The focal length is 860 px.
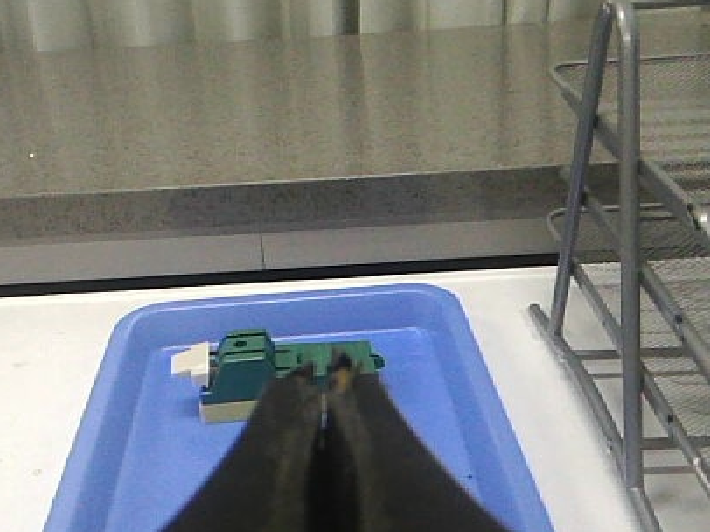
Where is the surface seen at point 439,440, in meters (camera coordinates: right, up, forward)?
(0.053, -0.109, 0.547)

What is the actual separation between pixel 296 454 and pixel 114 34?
49.00 inches

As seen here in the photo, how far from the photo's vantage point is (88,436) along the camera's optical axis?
1.722 feet

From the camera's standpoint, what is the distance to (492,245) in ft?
2.509

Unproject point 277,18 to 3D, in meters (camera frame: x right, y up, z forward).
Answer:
(-0.114, 0.362, 1.241)

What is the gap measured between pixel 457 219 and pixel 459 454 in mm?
265

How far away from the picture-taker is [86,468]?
50.0 centimetres

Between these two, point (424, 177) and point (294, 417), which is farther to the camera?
point (424, 177)

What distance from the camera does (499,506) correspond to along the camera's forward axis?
47.8 centimetres

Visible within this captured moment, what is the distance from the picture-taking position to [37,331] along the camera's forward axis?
703 millimetres

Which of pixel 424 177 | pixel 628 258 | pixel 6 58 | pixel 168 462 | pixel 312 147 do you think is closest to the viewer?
pixel 628 258

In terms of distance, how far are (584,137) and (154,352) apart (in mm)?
349

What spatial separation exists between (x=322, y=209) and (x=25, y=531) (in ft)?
1.157

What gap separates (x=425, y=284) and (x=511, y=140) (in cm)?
19.1

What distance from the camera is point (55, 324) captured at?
710mm

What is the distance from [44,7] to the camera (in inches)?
46.97

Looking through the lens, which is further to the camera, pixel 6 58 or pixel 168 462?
pixel 6 58

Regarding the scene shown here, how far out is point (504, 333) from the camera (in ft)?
2.200

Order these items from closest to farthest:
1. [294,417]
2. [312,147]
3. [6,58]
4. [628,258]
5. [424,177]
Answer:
[294,417]
[628,258]
[424,177]
[312,147]
[6,58]

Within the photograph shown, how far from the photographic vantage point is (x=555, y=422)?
570mm

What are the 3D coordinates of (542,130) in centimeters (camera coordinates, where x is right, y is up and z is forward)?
(17.5, 12.7, 80.7)

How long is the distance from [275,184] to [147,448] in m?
0.259

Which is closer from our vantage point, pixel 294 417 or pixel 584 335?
pixel 294 417
